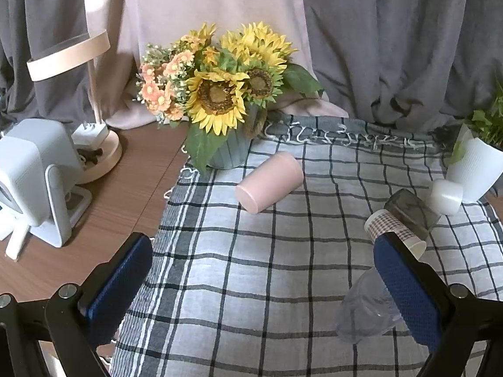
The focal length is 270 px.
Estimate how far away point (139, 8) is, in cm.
43.7
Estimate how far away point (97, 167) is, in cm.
46.7
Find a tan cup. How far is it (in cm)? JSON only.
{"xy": [279, 175], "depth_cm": 42.1}
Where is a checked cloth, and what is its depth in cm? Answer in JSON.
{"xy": [228, 339], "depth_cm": 26.8}
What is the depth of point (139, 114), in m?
0.631
